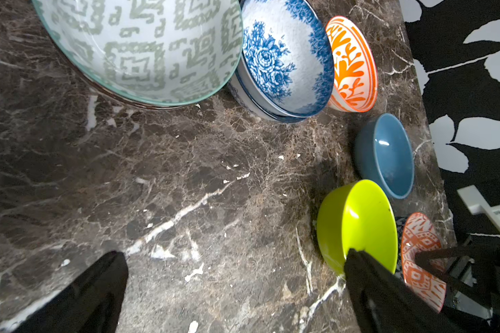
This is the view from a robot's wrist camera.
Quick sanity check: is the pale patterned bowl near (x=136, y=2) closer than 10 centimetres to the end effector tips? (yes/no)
no
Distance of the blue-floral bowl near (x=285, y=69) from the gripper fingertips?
approx. 20.0 centimetres
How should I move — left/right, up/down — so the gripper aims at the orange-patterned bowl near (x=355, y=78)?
right by 15.9 centimetres, up by 1.2 centimetres
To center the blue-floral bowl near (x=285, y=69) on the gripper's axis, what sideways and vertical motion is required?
right by 5.5 centimetres, up by 3.2 centimetres
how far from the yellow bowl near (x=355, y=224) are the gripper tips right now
approx. 26.2 centimetres
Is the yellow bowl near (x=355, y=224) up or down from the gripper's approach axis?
down
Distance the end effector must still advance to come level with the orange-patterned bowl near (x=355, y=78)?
approx. 23.7 centimetres
